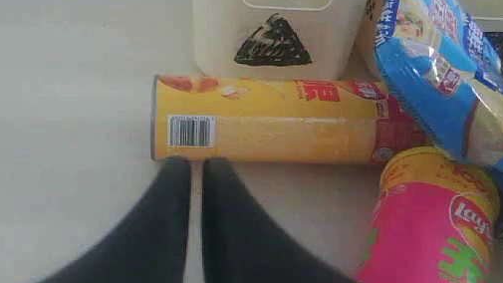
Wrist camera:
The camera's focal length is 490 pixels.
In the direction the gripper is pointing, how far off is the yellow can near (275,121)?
20.6 centimetres along the approach axis.
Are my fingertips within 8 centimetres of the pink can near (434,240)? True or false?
False
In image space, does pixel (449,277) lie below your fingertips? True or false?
True.
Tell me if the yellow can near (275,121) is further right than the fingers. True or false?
True
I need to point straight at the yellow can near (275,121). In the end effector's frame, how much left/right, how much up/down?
It's 4.8 centimetres to the right and 7.5 centimetres down in the gripper's frame.
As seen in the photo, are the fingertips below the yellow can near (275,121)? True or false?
True.
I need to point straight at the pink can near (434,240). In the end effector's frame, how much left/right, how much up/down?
The in-plane displacement from the gripper axis to the pink can near (434,240) amounts to 11.5 centimetres to the right and 9.2 centimetres down.
